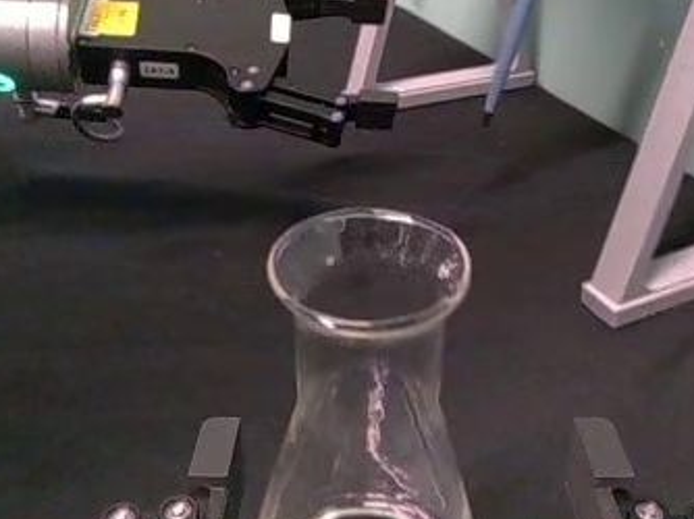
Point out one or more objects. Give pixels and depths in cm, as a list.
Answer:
- flask (364,455): 18.7 cm

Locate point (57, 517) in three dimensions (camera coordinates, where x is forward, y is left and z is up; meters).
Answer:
(0.307, 0.105, -0.093)

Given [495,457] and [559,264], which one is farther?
[559,264]

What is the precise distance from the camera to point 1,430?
34.4cm

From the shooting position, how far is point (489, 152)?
0.558m

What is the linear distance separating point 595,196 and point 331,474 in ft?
1.199

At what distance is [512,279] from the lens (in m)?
0.432

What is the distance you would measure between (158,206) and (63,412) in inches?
6.77

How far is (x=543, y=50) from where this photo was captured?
0.650 metres

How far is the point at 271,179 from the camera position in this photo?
52.3 centimetres

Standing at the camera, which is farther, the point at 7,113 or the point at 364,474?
the point at 7,113

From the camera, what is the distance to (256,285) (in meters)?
0.426

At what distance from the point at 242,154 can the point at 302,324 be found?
1.282 feet

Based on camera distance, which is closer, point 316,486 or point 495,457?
point 316,486

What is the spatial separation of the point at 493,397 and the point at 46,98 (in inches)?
9.88

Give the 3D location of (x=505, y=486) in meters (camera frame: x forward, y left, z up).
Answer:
(0.320, -0.061, -0.086)

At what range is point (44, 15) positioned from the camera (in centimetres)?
35.8

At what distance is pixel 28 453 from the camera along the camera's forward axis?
1.092 feet
